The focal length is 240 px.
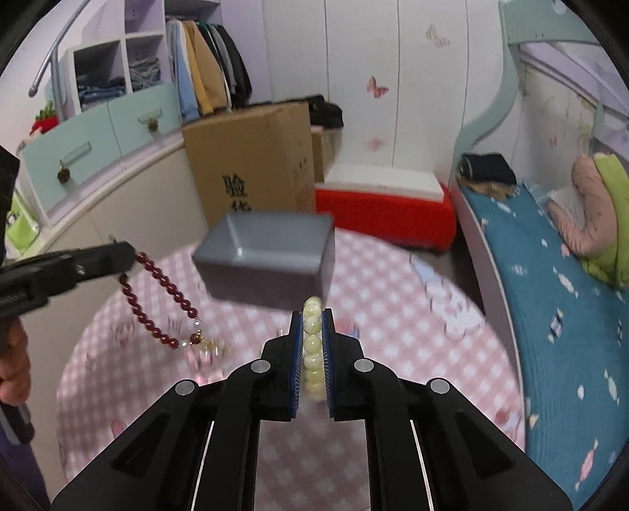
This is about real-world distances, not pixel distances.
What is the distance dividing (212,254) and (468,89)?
150.9 cm

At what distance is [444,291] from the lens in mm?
262

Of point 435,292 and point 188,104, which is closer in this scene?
point 435,292

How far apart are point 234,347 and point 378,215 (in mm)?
1136

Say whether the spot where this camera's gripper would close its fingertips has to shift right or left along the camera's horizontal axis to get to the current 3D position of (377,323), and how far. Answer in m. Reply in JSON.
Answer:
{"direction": "right", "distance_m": 0.069}

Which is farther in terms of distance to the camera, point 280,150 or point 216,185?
point 216,185

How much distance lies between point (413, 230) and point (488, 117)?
85.5cm

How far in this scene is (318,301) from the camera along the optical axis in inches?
5.52

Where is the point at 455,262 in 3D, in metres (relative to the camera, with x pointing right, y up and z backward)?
(0.866, -0.003, -1.267)

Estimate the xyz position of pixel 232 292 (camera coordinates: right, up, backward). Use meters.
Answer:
(-0.087, -0.034, -0.261)

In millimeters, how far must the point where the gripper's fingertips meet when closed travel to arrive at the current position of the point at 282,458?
128

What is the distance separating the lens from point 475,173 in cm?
97.5

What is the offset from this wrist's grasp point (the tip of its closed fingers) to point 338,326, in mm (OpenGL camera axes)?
(28, -30, -117)

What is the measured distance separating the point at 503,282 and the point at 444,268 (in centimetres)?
63.5

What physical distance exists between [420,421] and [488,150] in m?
1.60

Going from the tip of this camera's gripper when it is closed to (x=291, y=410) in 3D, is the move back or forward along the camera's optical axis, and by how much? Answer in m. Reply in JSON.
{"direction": "back", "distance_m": 0.063}

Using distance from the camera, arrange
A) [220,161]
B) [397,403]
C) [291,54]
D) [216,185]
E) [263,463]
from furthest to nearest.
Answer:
1. [291,54]
2. [216,185]
3. [220,161]
4. [263,463]
5. [397,403]

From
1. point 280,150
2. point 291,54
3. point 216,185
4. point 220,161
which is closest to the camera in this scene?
point 280,150

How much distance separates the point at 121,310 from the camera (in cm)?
27.4

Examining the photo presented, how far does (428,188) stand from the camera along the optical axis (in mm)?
1136

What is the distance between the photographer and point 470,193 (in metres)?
1.02

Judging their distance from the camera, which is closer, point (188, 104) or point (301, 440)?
point (301, 440)

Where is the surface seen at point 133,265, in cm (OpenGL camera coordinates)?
(-11.2, -0.2, -12.4)

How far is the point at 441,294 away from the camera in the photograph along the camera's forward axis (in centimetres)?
26.0

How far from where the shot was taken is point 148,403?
0.18 m

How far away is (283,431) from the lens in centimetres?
16.8

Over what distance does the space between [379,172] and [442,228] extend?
478 mm
